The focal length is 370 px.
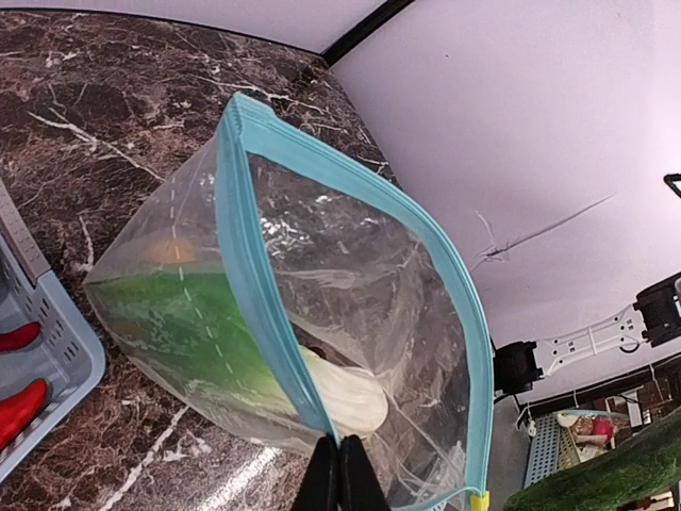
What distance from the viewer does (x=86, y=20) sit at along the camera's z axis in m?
0.31

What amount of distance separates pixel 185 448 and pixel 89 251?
17.7 centimetres

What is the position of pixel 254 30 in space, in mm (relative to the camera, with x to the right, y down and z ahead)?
(-144, -425, 585)

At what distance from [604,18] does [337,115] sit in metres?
0.60

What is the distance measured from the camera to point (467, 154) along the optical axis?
726 millimetres

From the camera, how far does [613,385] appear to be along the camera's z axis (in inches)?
25.12

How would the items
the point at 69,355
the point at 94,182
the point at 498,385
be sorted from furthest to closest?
1. the point at 498,385
2. the point at 94,182
3. the point at 69,355

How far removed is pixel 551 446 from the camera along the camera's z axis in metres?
0.71

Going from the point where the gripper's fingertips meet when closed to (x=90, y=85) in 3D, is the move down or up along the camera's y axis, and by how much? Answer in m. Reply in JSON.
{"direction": "up", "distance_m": 0.236}

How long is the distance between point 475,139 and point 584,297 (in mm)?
416

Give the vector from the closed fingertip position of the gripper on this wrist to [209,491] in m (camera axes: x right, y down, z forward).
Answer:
(-0.103, 0.137, 0.152)

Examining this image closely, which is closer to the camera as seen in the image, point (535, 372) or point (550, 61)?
point (535, 372)

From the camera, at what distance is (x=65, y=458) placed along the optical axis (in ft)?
0.59

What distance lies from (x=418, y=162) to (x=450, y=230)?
0.17 metres

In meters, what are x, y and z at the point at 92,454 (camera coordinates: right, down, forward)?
(-0.171, 0.140, 0.194)

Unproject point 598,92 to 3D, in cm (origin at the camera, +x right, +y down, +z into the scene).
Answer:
(52.6, -32.4, 53.4)

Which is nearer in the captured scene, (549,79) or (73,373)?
(73,373)

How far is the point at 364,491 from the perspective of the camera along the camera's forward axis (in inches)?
2.52

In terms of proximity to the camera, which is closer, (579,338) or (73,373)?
(73,373)

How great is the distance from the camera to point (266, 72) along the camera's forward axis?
55.3cm

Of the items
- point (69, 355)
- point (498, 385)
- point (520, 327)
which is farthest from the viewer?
point (520, 327)

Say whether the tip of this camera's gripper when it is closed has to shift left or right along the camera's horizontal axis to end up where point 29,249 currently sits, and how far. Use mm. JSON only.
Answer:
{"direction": "left", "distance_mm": 168}

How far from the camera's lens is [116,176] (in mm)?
295

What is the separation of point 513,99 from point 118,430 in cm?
81.4

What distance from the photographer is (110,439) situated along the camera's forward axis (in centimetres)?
21.0

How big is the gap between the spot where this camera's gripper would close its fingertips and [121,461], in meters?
0.22

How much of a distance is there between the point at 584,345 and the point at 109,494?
617 millimetres
